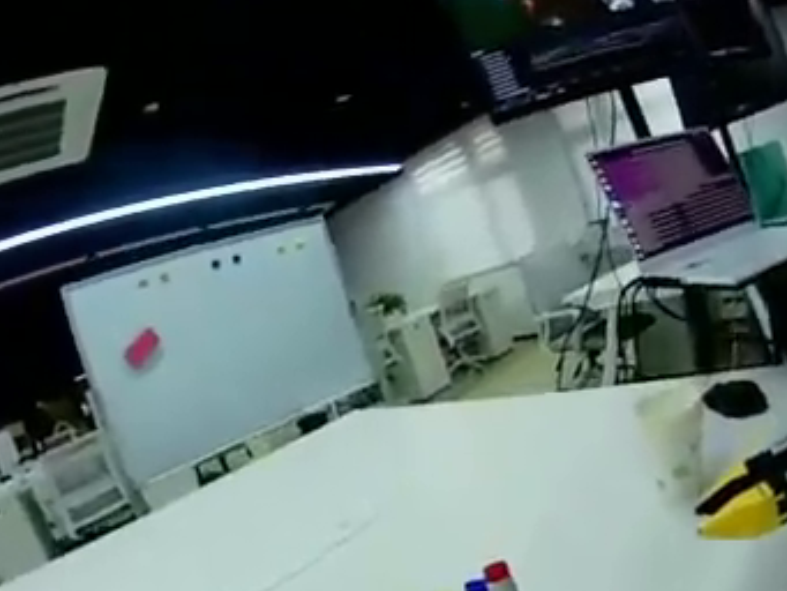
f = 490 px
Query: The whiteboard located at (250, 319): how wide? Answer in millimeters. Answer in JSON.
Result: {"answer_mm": 584}
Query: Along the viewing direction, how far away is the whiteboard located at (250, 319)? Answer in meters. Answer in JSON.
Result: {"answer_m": 1.445}
